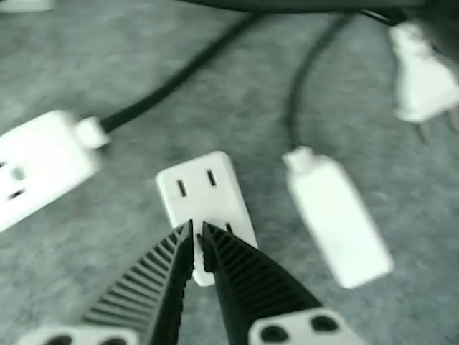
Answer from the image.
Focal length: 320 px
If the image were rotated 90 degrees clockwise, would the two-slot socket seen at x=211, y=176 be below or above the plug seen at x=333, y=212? above
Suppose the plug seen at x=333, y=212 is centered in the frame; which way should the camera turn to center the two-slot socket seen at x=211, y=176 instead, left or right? left
